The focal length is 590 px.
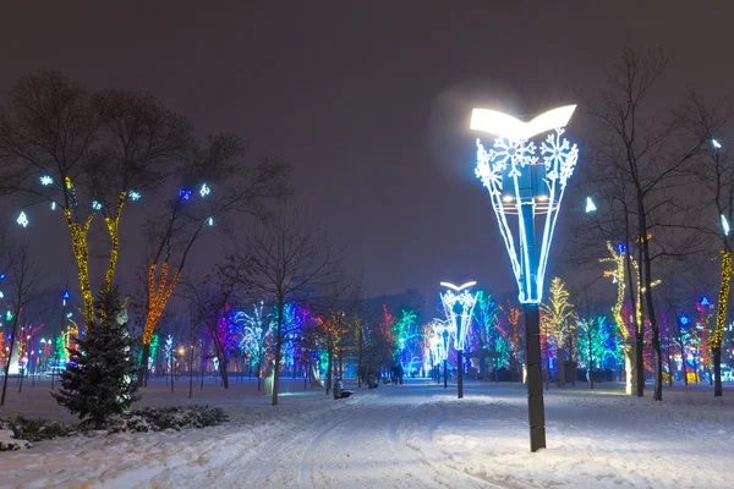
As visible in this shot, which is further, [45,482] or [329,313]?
[329,313]

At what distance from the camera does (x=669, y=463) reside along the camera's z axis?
930 cm

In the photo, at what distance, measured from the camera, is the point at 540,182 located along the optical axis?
465 inches

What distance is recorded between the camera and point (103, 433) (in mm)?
13398

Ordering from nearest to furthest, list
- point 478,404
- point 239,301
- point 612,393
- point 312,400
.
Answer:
point 478,404
point 312,400
point 612,393
point 239,301

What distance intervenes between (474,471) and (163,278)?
2164 cm

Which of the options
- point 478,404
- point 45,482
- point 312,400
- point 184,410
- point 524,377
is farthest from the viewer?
point 524,377

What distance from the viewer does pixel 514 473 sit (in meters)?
8.73

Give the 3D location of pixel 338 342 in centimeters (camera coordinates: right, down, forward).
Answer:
(-209, 715, 4278)

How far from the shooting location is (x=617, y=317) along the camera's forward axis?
32469 mm

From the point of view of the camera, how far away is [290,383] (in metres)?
59.1

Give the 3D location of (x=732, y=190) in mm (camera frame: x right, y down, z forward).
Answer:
(17989, -2682, 29031)

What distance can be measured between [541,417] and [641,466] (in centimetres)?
192

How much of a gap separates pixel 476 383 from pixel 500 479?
53.0 m

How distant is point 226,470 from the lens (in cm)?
950

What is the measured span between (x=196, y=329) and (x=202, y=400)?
2125 cm

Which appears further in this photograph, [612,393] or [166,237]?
[612,393]

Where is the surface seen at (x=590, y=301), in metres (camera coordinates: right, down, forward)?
(22.91, 5.84, 60.47)

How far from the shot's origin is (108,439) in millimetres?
12531

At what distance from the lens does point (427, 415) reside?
19422 millimetres

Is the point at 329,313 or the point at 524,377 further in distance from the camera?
the point at 524,377

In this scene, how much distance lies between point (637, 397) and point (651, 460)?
20.6 metres

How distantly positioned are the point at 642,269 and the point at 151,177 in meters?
24.4
